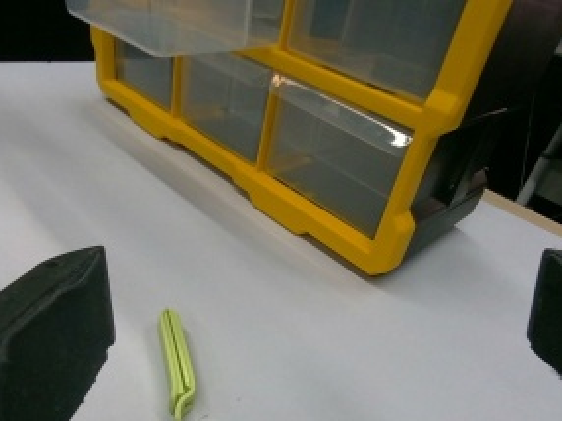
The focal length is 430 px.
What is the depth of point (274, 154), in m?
0.341
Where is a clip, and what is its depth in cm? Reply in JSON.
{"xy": [175, 366], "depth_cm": 19.8}
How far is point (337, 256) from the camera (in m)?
0.317
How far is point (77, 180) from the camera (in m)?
0.339
